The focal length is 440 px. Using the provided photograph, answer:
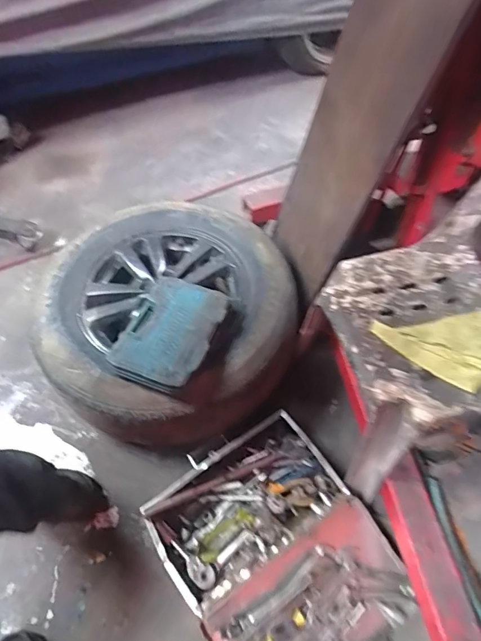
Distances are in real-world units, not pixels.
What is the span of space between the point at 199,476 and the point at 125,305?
46.5cm

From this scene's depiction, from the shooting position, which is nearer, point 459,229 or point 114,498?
point 459,229

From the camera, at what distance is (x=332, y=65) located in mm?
2007

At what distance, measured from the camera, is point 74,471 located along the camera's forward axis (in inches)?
42.78

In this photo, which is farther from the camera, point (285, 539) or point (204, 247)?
point (204, 247)

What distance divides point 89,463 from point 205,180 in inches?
46.62

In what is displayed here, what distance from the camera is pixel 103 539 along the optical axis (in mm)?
1031

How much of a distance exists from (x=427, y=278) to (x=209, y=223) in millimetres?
628

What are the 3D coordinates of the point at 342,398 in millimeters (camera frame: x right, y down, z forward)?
(279, 213, 1199)

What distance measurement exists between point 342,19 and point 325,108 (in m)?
1.066

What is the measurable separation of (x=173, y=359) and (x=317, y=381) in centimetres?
45.8

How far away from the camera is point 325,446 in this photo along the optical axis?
45.67 inches

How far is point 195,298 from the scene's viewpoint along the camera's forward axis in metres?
1.060

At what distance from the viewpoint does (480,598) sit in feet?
2.826

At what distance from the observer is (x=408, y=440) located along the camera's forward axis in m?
0.794

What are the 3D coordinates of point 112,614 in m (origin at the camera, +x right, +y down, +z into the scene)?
(-0.278, 0.640, 0.958)

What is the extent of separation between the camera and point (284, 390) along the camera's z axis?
1.228 m

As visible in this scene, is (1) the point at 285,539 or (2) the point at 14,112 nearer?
(1) the point at 285,539

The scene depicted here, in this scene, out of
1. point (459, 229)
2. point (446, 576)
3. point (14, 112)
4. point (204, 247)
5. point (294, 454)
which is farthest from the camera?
point (14, 112)

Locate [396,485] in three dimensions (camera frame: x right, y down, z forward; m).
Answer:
(0.329, 0.350, 0.930)

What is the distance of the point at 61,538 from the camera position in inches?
40.47

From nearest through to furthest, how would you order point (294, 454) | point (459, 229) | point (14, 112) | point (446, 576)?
point (446, 576)
point (459, 229)
point (294, 454)
point (14, 112)

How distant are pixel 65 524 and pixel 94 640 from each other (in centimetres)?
24.6
